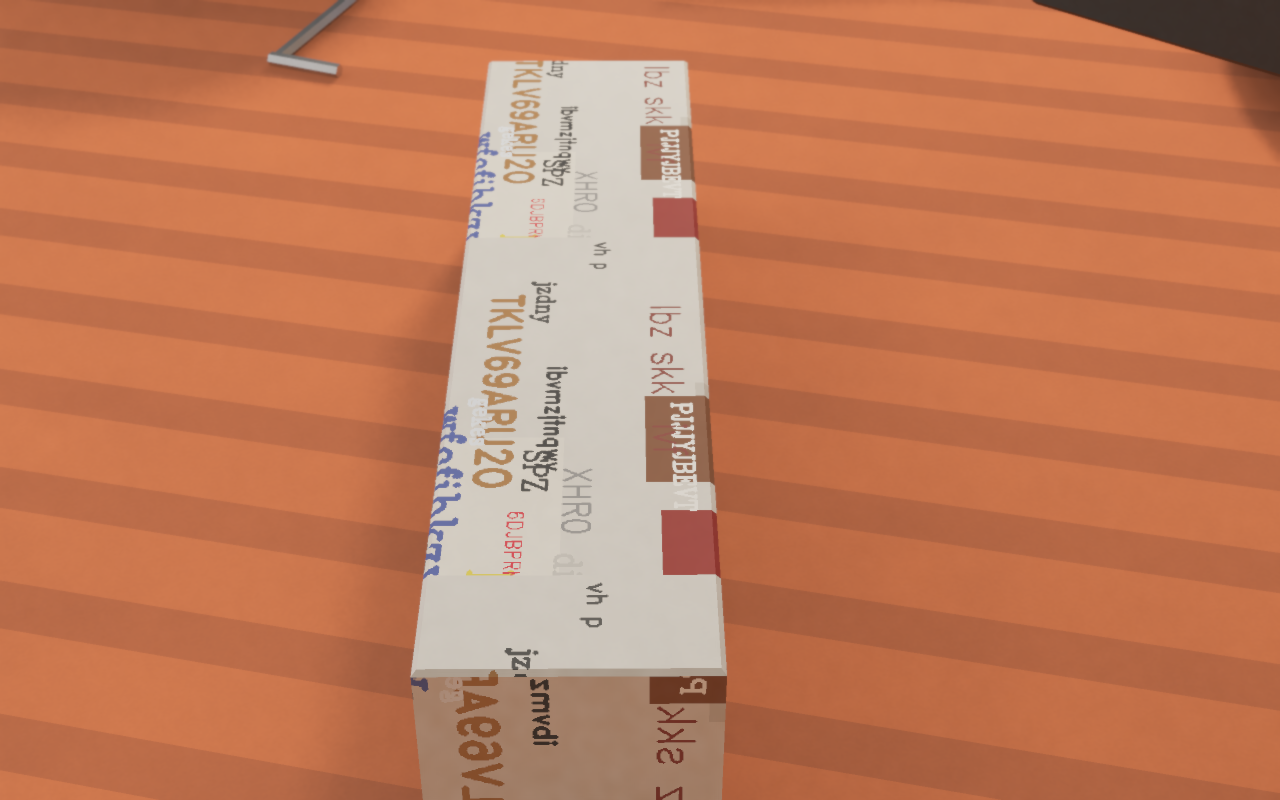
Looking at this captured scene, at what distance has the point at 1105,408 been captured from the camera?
37.2 centimetres

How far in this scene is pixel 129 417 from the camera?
1.210 ft

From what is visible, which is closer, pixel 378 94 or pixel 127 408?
pixel 127 408

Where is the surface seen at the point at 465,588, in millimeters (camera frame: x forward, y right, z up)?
(274, -26, -28)

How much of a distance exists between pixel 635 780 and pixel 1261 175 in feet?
0.846

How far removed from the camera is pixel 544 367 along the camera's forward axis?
1.047ft

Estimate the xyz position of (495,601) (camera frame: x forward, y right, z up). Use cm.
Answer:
(27.1, -2.1, -3.0)

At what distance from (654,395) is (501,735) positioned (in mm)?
71

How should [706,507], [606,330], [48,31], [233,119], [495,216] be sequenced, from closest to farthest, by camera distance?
[706,507] → [606,330] → [495,216] → [233,119] → [48,31]

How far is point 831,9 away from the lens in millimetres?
524

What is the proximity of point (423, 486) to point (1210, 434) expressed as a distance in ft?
0.512

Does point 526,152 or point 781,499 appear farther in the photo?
point 526,152

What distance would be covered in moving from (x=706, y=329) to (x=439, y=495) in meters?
0.117

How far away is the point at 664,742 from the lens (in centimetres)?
26.8

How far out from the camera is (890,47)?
0.505 meters

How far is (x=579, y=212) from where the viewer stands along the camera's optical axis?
361mm

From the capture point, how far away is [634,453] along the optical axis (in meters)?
0.300

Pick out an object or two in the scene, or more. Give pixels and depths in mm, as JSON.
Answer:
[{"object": "box", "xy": [576, 459], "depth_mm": 298}]
